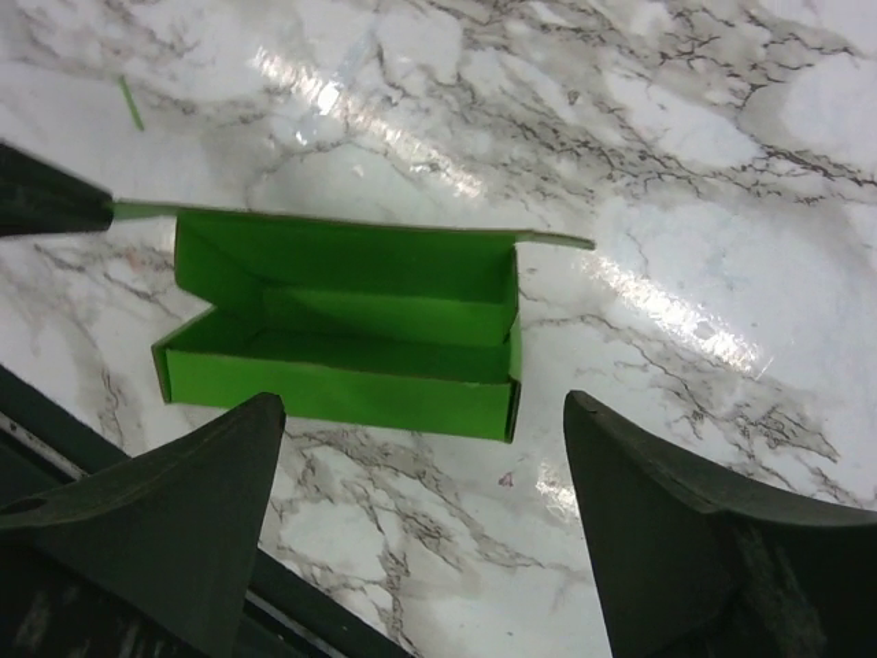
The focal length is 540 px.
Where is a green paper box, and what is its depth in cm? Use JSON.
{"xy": [378, 325], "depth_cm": 25.9}
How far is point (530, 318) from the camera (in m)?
0.26
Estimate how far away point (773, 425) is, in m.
0.25
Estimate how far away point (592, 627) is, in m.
0.27
